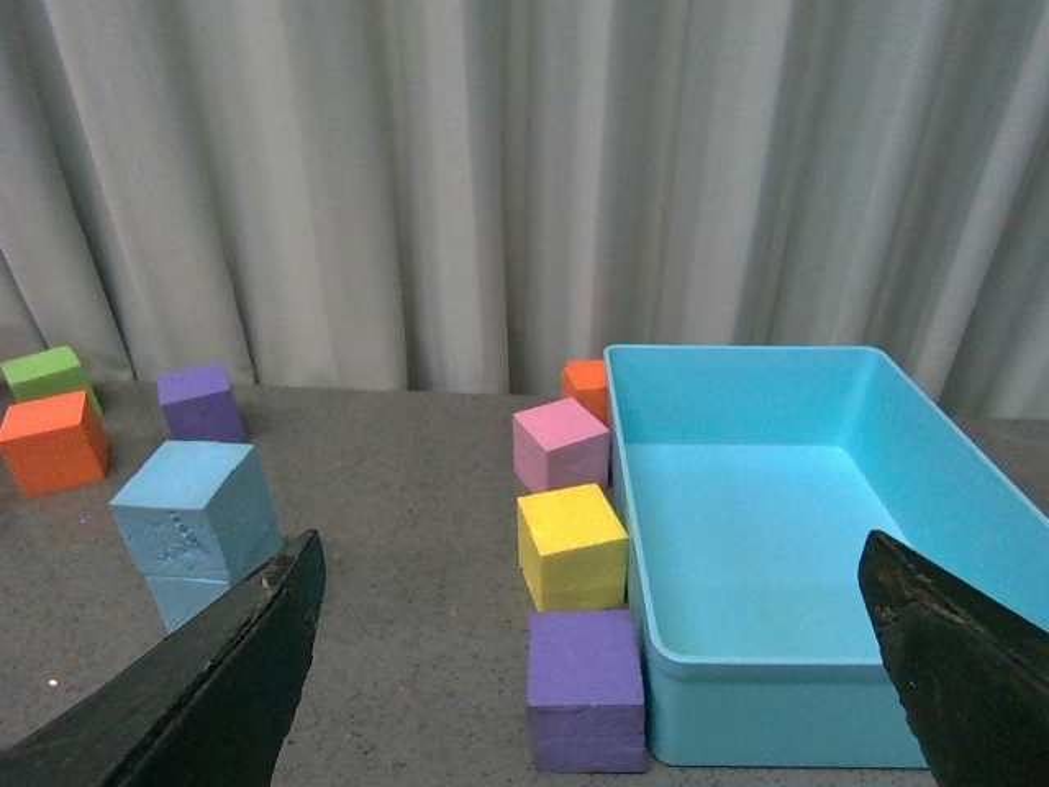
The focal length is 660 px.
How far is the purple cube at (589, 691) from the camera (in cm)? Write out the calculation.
Physical size ≈ 5.6 cm
Opposite edges: (529, 694), (644, 690)
Size in pixels = √((644 − 529)² + (694 − 690)²) = 115 px
Depth = focal length × physical size / size in pixels = 660 × 5.6 / 115 = 32.1 cm
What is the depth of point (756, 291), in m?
0.653
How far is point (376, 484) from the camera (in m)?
0.560
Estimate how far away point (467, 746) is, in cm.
35.7
